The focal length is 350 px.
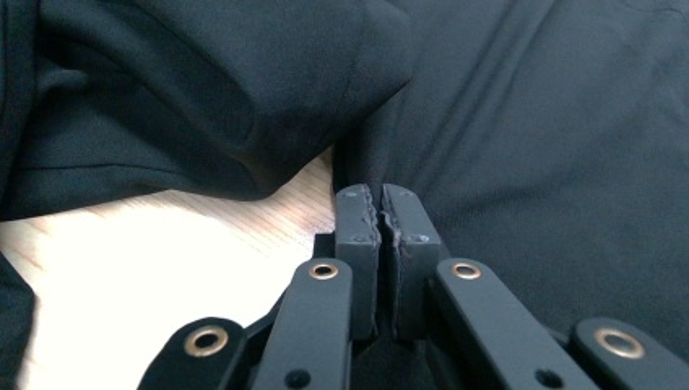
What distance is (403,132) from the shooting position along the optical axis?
0.545ft

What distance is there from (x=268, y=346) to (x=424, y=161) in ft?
0.419

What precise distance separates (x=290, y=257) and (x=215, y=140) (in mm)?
66

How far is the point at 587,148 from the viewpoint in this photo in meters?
0.195

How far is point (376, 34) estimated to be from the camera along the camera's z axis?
0.090m

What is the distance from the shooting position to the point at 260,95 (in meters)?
0.078

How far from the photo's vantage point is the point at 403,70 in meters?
0.100

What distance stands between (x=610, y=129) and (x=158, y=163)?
0.769 feet

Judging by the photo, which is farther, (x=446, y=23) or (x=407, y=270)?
(x=446, y=23)

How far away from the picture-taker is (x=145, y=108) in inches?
4.41

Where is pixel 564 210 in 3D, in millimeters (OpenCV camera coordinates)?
(114, 7, 181)

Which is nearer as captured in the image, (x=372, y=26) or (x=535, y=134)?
(x=372, y=26)

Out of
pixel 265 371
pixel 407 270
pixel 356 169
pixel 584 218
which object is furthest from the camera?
pixel 584 218

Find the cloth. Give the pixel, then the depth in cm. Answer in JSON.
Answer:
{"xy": [527, 122], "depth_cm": 18.7}

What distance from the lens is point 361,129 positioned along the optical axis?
13.4cm

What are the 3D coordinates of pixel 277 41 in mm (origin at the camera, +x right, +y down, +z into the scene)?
(-15, -34, 77)

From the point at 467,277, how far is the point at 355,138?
0.078 metres

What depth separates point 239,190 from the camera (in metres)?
0.124
